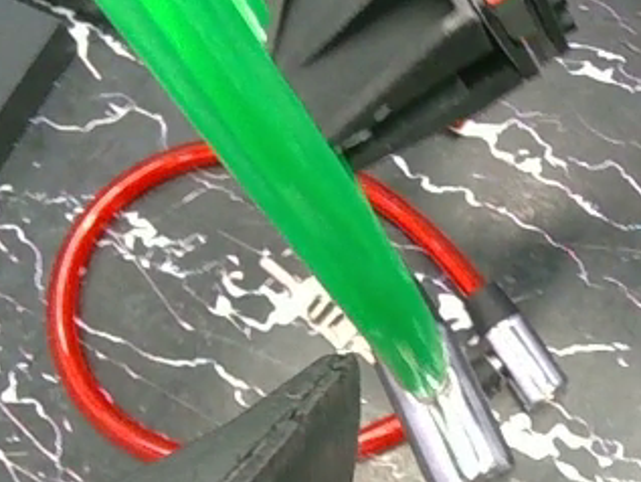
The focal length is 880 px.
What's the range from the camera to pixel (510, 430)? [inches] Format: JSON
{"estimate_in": 16}
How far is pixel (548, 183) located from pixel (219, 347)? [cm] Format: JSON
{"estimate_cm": 18}
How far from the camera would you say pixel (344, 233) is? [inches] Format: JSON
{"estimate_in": 5}
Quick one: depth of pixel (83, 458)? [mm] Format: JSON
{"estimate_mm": 439}
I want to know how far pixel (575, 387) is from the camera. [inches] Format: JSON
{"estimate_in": 16}
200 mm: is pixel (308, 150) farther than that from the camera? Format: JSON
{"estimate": false}
